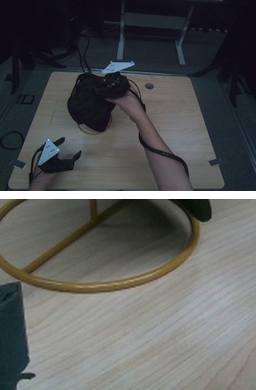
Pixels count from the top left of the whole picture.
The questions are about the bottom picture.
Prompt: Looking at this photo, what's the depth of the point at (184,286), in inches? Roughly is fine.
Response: The depth is 8 in.

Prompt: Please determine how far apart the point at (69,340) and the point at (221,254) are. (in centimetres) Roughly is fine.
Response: Somewhere around 12 cm.

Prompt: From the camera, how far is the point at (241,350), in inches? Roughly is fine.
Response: Around 7 in.

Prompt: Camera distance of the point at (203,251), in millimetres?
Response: About 233 mm.

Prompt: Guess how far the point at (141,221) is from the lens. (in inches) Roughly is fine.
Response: I'd say 10 in.

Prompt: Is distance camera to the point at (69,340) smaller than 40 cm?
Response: yes

